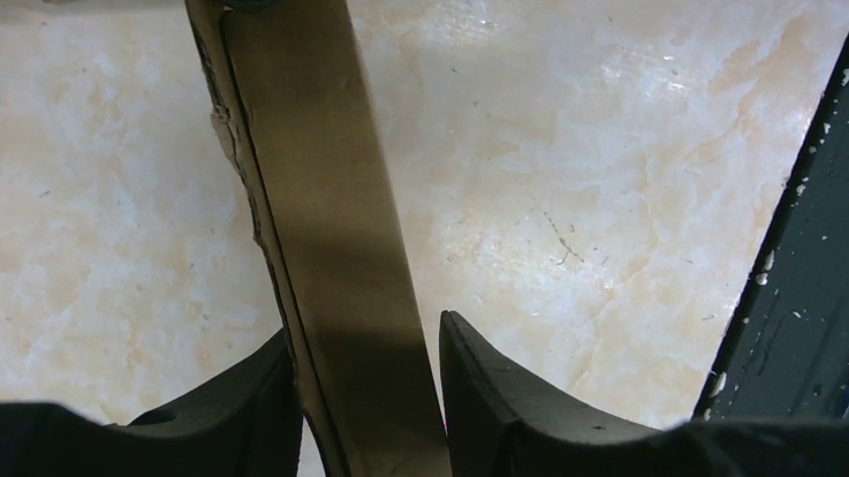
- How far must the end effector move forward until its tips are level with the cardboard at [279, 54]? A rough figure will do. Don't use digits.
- Twenty millimetres
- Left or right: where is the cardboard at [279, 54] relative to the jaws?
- Left
